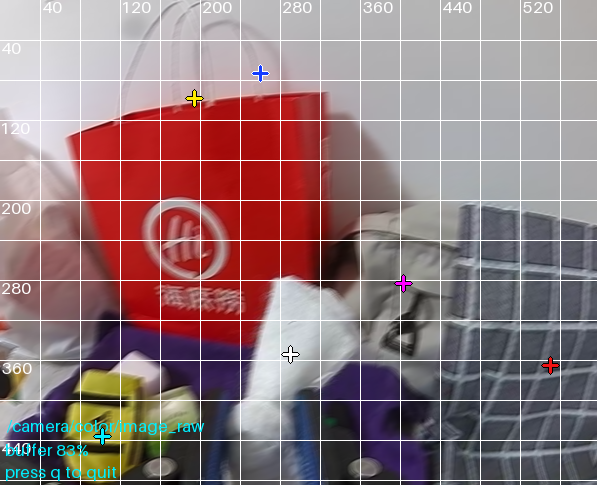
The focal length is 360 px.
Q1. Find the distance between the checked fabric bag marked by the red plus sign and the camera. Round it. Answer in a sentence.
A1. In this image, the depth of the checked fabric bag marked by the red plus sign is roughly 9 inches.

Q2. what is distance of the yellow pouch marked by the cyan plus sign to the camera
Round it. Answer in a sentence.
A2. The yellow pouch marked by the cyan plus sign lies at roughly 10 inches from the camera.

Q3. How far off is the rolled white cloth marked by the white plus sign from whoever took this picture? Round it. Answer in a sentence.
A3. The rolled white cloth marked by the white plus sign appears at a camera distance of 5 inches.

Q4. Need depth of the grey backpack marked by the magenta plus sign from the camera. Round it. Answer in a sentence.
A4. The grey backpack marked by the magenta plus sign has a depth from the camera of 12 inches.

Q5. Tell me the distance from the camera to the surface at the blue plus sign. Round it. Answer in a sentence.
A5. The photo places the surface at the blue plus sign at a depth of 14 inches.

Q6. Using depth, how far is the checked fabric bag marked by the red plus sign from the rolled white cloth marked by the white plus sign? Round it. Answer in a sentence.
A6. Measured point to point, the checked fabric bag marked by the red plus sign and the rolled white cloth marked by the white plus sign are 10 inches apart.

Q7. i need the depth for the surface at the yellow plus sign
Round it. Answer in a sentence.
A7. The surface at the yellow plus sign has a depth from the camera of 15 inches.

